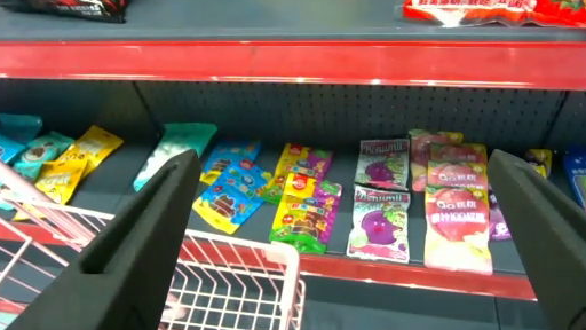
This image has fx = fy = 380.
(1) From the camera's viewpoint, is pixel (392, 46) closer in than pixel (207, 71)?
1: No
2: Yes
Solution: 2
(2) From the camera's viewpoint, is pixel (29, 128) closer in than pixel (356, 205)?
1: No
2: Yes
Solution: 1
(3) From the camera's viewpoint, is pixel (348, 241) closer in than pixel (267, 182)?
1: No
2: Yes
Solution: 2
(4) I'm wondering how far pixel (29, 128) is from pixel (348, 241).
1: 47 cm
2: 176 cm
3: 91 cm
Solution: 3
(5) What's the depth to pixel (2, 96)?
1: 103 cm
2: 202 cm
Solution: 1
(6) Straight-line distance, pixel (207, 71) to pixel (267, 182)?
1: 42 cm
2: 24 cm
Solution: 1
